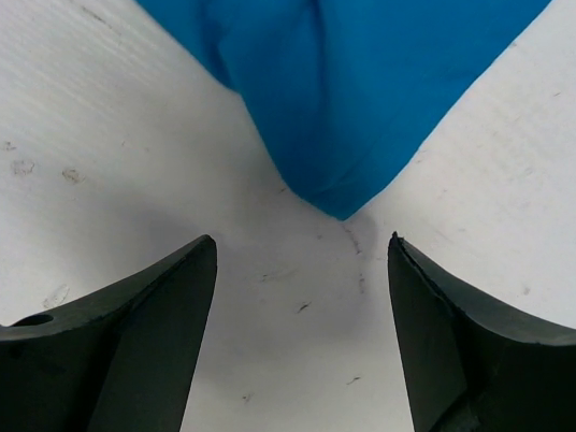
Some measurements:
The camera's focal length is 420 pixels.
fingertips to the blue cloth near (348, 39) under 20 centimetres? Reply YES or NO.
YES.
